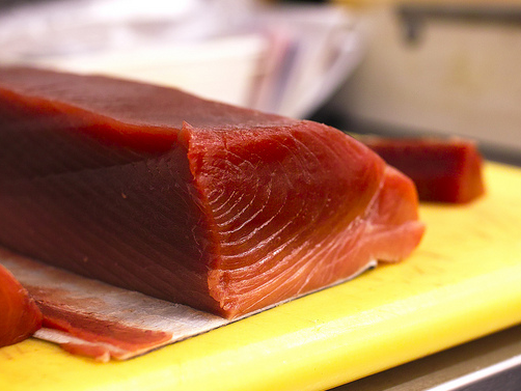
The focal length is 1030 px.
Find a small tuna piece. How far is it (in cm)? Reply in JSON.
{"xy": [435, 165], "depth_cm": 82.2}
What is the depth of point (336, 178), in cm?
65.9
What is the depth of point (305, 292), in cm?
65.6
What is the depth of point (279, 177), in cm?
63.4
